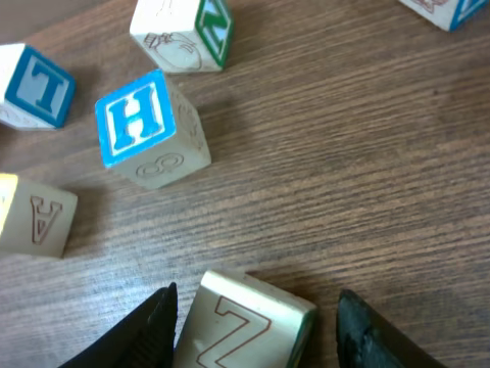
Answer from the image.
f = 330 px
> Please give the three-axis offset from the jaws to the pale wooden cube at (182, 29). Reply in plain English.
0.030 metres to the left, 0.072 metres up and 0.073 metres forward to reach the pale wooden cube at (182, 29).
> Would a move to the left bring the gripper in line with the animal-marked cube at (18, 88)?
yes
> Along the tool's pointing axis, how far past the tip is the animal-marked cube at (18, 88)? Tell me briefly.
About 0.084 metres, forward only.
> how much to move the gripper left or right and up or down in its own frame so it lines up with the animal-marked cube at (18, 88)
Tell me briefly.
Move 0.111 metres to the left and 0.048 metres up.
